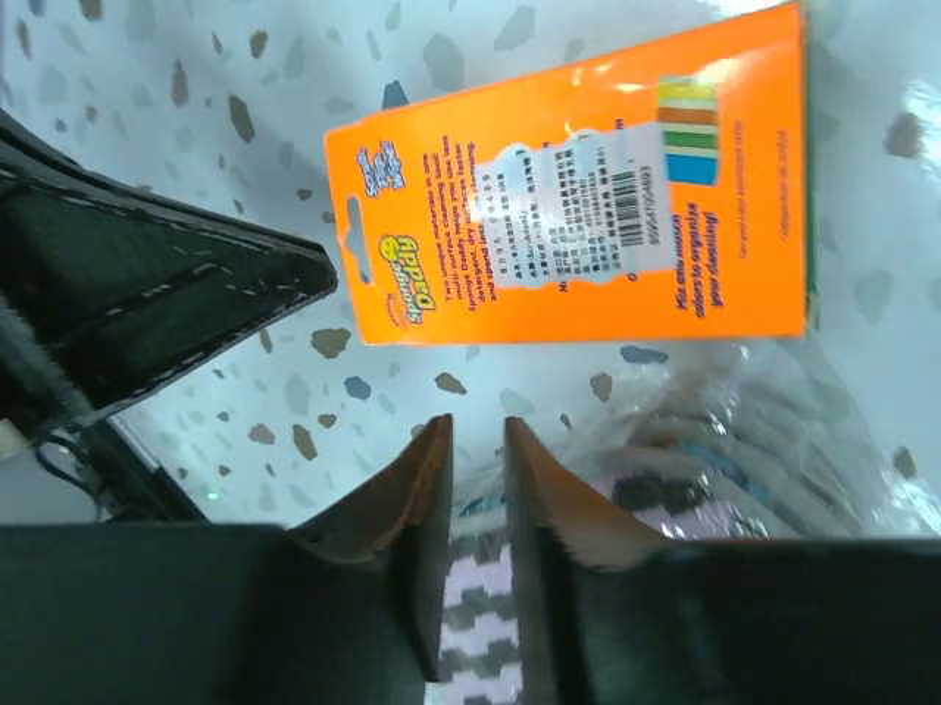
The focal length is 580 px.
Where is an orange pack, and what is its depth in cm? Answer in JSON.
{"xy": [609, 197], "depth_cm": 14.3}
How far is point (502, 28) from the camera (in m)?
0.188
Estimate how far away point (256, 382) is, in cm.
31.2
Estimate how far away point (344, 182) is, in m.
0.175
